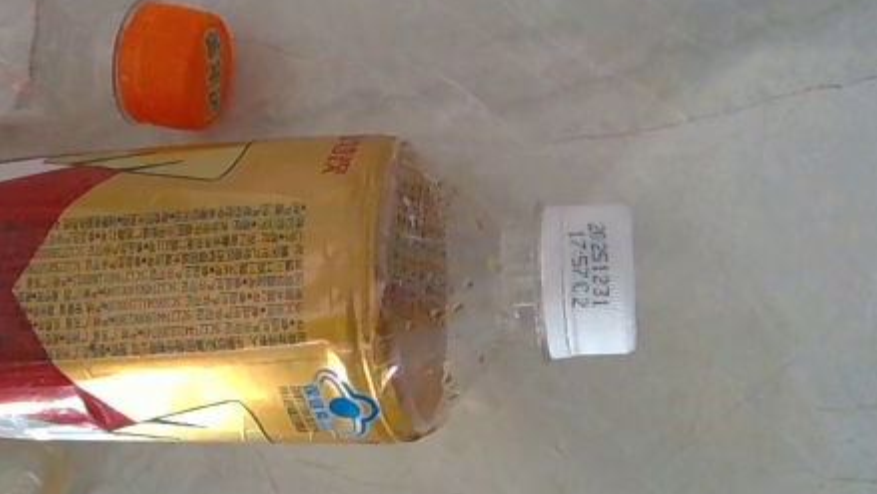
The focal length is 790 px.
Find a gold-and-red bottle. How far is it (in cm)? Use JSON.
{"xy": [140, 291], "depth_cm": 15.3}
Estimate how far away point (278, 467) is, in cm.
21.8
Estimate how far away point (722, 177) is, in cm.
18.0
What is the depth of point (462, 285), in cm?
19.9
